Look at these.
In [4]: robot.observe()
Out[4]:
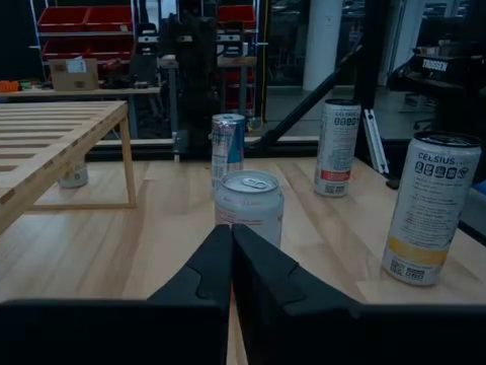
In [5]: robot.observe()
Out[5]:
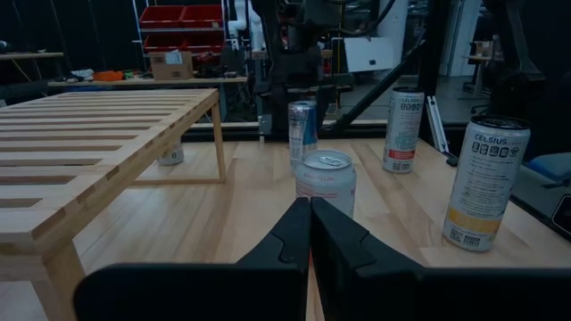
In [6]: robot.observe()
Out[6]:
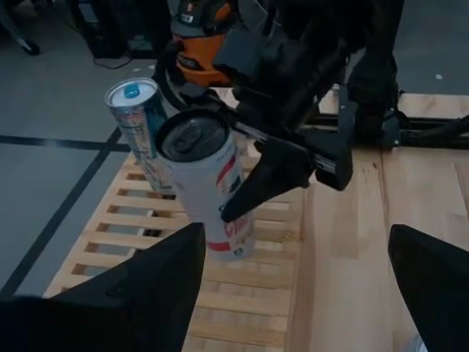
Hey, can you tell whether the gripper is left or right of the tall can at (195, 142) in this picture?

right

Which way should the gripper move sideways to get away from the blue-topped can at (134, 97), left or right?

right

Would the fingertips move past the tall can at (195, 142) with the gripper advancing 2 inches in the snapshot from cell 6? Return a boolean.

false

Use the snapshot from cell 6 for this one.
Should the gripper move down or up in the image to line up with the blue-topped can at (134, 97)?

up

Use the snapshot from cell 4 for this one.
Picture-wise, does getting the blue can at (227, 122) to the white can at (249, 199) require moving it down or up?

down

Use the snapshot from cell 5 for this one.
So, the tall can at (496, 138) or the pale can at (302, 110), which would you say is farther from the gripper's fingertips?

pale can

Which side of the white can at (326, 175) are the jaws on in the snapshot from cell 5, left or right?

left

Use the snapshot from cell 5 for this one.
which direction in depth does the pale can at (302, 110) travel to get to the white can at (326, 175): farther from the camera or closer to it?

closer

